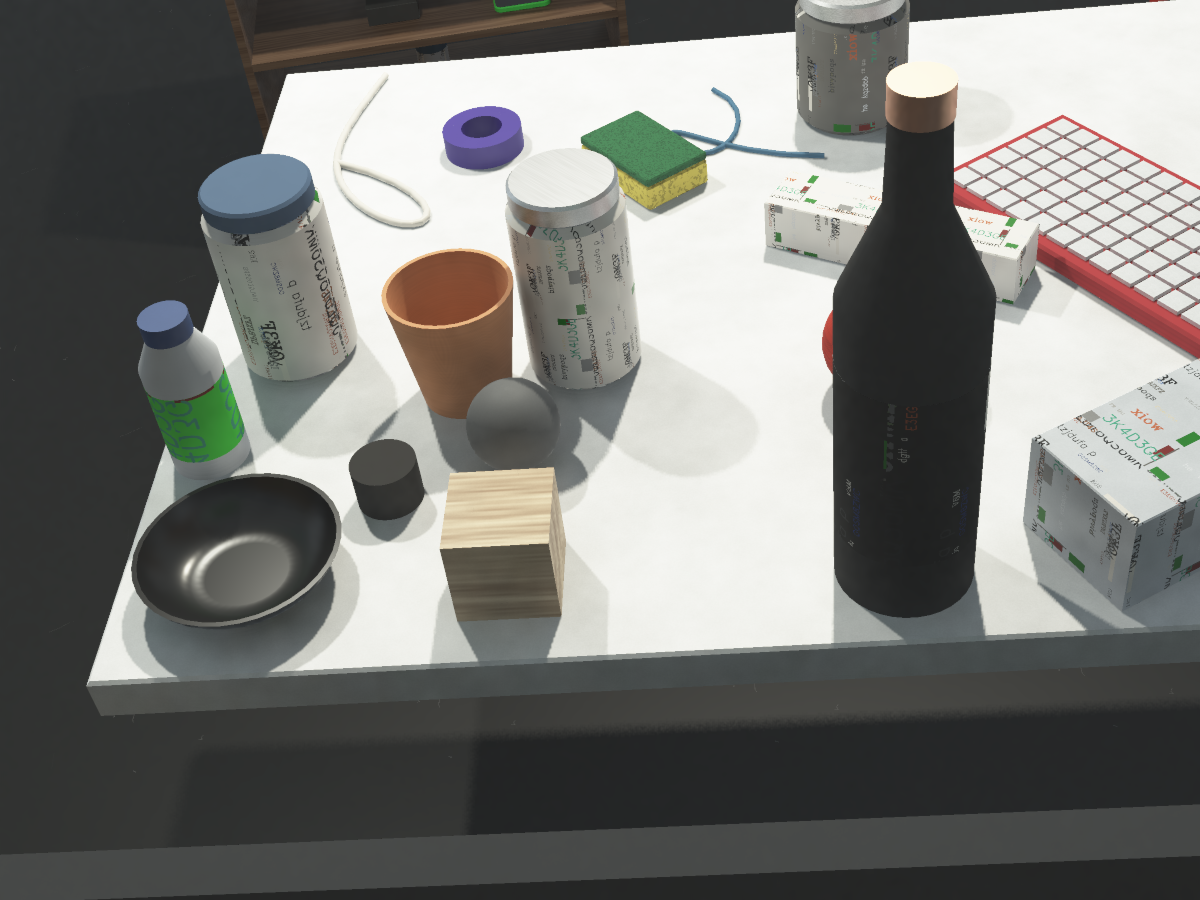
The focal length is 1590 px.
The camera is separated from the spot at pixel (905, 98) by 0.665m.
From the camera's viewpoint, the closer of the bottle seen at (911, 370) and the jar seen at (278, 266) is the bottle.
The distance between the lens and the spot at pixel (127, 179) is 2.559m.
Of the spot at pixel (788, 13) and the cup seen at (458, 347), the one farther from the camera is the spot at pixel (788, 13).
